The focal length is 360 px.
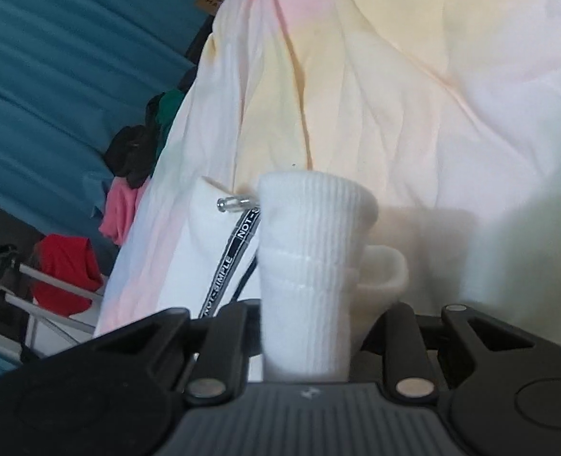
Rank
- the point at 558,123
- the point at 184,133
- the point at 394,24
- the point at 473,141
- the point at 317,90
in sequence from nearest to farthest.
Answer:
the point at 558,123 < the point at 473,141 < the point at 394,24 < the point at 317,90 < the point at 184,133

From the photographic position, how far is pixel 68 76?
4.346 ft

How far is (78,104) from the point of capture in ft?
4.537

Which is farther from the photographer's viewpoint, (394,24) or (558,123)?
(394,24)

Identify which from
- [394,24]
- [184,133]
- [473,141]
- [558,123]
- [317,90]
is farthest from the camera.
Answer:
[184,133]

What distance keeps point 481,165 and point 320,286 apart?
0.350ft

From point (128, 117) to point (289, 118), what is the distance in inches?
58.50

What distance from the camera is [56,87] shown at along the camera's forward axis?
131.3 centimetres

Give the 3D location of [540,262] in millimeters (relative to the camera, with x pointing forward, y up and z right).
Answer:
(103, -14, 92)

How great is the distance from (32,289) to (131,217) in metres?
0.529

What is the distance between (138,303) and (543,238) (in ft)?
1.423

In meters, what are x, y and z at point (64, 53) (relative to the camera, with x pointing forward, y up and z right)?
(1.282, 0.774, -1.027)

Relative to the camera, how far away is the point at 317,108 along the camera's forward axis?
252mm

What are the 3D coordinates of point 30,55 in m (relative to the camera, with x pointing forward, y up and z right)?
(1.206, 0.759, -1.185)

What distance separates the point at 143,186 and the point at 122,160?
21.2 cm

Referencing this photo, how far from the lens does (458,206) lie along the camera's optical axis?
13.9 cm

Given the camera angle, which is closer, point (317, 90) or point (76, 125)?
point (317, 90)

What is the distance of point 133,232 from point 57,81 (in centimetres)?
128.3

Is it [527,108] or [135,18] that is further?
[135,18]

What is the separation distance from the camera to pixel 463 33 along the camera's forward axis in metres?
0.160

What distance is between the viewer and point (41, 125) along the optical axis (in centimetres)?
131.1

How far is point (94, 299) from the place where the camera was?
1.276 m

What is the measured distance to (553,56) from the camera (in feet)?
0.364
